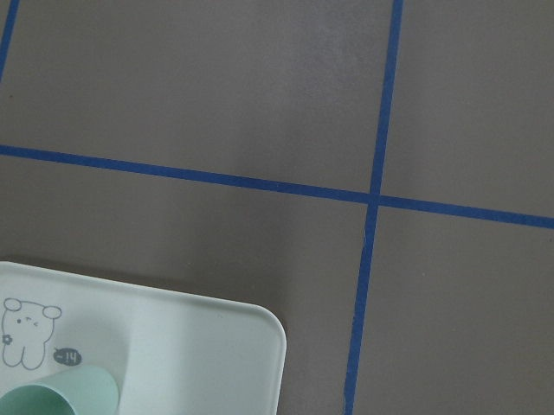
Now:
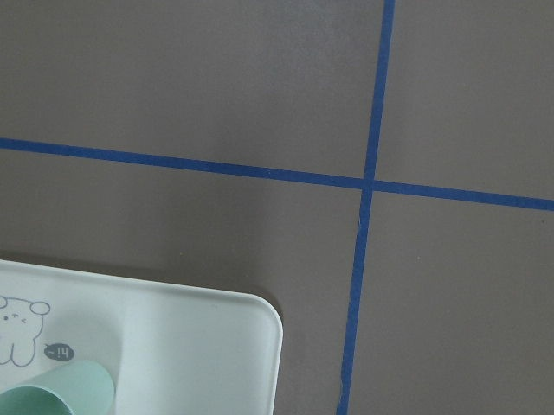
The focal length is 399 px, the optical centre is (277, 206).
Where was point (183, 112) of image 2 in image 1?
[196, 127]
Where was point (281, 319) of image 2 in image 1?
[285, 331]
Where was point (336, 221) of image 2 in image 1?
[341, 235]
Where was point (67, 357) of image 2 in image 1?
[74, 362]
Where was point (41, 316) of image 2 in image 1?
[53, 320]
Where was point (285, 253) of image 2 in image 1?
[290, 265]
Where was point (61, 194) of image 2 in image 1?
[78, 202]
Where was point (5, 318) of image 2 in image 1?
[18, 321]
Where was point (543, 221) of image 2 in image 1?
[551, 240]
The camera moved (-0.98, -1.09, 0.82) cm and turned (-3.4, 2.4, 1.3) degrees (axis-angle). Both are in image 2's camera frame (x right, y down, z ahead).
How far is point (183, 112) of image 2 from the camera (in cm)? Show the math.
Same point in image 1: (196, 127)
Lens distortion: small
Corrected for the turn = (196, 127) rotated by (3.4, -2.4, -1.3) degrees = (175, 103)
Disparity in y = 103 - 112 = -9 px, too small to triangulate
Depth: about 38.0 cm
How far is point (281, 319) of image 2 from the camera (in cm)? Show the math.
Same point in image 1: (285, 331)
Lens distortion: small
Corrected for the turn = (285, 331) rotated by (3.4, -2.4, -1.3) degrees = (271, 305)
Disparity in y = 305 - 319 = -14 px
Pixels from centre = 305 - 206 = 99 px
Depth = (focal length * move down - pixels from centre * move ahead) / disparity = (399 * (-1.09) - 99 * 0.82) / (-14) = (-434.91 - 81.18) / (-14) = -516.09 / (-14) = 36.9 cm
